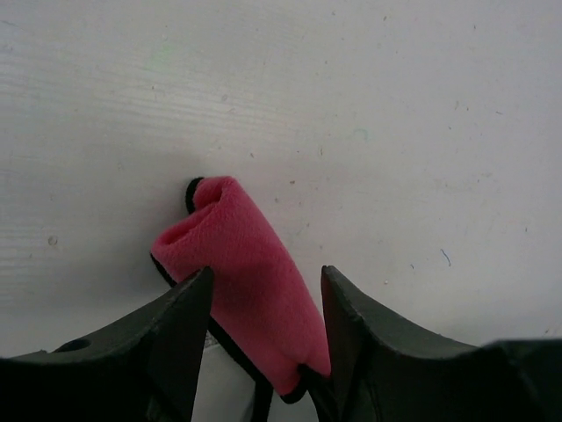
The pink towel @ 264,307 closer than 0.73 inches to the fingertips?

no

